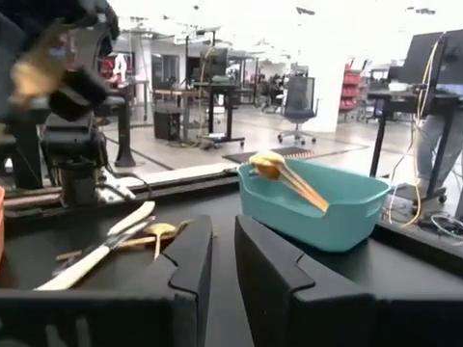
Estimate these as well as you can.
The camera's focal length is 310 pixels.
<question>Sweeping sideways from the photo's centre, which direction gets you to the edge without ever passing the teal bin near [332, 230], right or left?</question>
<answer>Left.</answer>
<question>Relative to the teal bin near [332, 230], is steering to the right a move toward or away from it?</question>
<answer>Toward.</answer>
